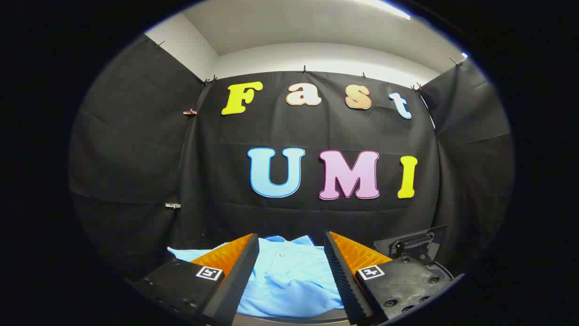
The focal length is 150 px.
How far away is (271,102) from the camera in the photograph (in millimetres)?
1003

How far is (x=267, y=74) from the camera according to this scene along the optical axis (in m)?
1.078

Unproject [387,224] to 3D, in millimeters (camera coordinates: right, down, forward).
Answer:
(633, 457, 756)

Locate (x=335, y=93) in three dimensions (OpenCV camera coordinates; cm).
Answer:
(32.9, -58.6, 96.5)

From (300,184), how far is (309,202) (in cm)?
13.3

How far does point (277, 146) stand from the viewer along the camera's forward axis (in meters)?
0.930

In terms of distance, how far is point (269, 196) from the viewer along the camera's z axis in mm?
875

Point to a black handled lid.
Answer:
(414, 244)

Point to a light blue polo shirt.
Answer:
[285,281]

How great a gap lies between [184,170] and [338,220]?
1123mm

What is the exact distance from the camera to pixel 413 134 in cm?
84.3

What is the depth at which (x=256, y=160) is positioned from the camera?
3.035ft

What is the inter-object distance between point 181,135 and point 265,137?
2.343 ft

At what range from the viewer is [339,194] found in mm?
836

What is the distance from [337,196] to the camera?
0.836 metres

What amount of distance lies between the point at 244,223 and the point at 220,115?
0.908m
